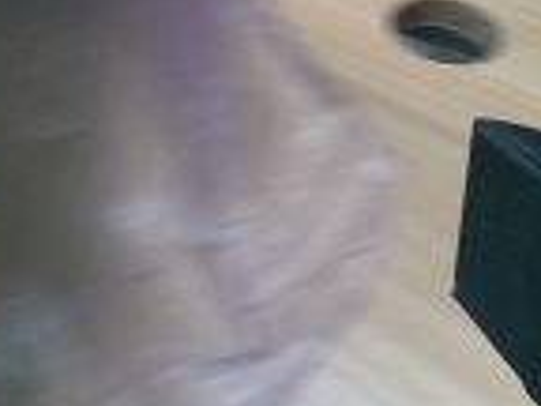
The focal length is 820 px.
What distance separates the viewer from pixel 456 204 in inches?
12.19

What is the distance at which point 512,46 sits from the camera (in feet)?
1.229

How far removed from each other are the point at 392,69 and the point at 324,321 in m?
0.133

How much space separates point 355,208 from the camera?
302 mm

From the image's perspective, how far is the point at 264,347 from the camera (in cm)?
26.1

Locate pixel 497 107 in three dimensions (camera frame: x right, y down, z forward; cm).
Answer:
(9.1, -4.0, 34.7)

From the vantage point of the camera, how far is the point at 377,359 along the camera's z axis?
26.4 centimetres

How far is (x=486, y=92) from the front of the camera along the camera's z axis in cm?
35.3

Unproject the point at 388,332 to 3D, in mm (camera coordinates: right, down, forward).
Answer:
(36, 40, 271)

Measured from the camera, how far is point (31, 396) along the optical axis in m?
0.237

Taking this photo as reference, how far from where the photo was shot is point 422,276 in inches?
11.28

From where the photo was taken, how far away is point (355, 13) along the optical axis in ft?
1.249

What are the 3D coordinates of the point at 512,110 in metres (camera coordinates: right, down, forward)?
(0.096, -0.038, 0.347)
